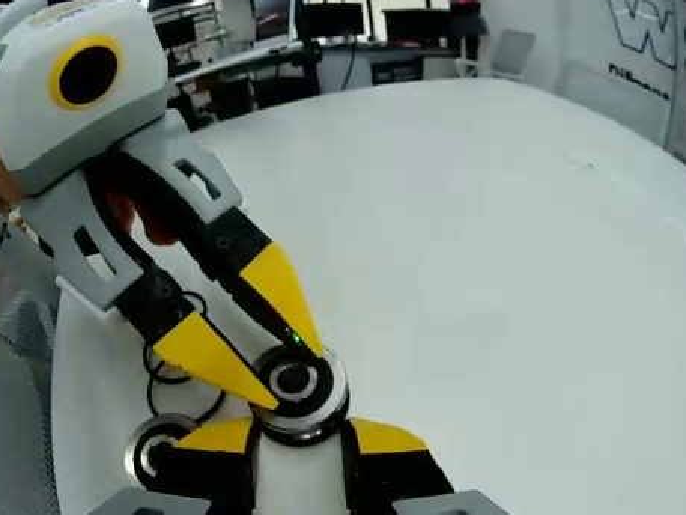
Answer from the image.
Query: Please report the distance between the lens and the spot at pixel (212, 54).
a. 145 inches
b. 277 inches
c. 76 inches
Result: a
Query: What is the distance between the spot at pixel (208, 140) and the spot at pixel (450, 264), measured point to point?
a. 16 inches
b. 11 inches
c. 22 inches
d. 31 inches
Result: a
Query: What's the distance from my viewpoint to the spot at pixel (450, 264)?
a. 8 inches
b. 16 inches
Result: a
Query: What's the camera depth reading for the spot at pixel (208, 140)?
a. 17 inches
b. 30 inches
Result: a
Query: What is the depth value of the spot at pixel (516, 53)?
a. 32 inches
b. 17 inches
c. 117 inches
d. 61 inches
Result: d
